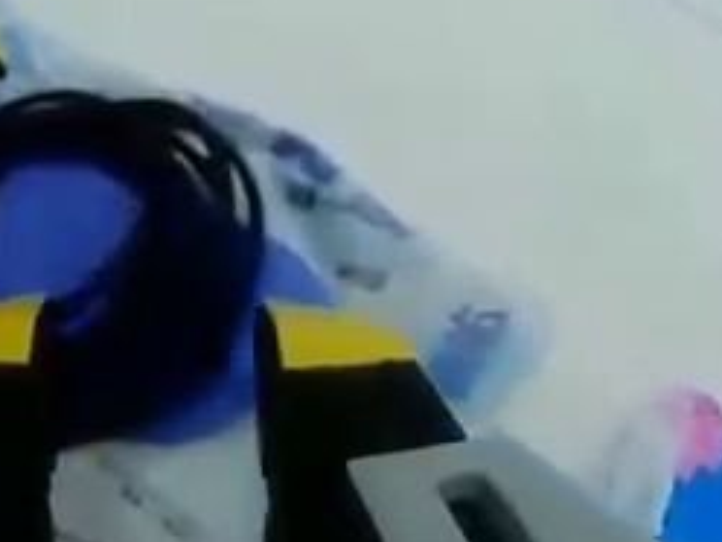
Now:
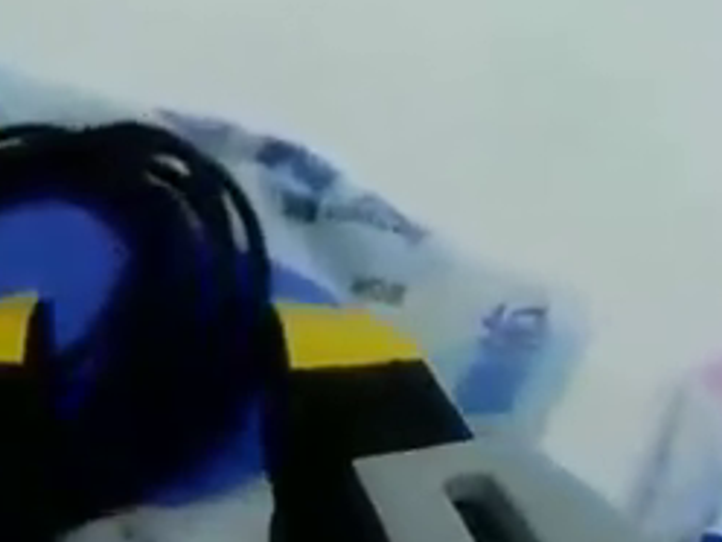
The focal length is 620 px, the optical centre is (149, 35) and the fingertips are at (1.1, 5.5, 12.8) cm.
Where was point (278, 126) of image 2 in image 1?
[293, 123]
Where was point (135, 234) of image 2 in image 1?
[148, 194]
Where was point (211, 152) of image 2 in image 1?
[230, 137]
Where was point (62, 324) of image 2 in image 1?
[71, 279]
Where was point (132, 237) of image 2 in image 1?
[146, 196]
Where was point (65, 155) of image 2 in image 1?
[98, 123]
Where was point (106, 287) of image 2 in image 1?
[117, 240]
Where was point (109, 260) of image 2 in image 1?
[122, 216]
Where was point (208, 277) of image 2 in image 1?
[209, 239]
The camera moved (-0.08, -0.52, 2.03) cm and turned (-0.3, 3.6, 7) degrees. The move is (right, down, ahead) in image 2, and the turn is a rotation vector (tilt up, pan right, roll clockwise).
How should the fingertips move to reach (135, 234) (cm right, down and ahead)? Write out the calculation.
In image 1: (148, 194)
Lens distortion: too large to triangulate
Depth by eye ~ 14.8 cm
Right of the camera ~ -0.4 cm
Down from the camera ~ 4.9 cm
Offset = (right, down, depth) - fingertips = (-0.4, 4.9, 14.8) - (1.1, 5.5, 12.8) = (-1.5, -0.6, 2.0) cm
Would closing now pinch that exact spot? no
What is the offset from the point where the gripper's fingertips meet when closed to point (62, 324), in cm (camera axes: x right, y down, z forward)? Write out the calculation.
In image 1: (71, 279)
Lens distortion: too large to triangulate
Depth by eye ~ 13.9 cm
Right of the camera ~ -2.1 cm
Down from the camera ~ 7.1 cm
Offset = (right, down, depth) - fingertips = (-2.1, 7.1, 13.9) - (1.1, 5.5, 12.8) = (-3.2, 1.6, 1.1) cm
Would closing now pinch that exact spot? maybe
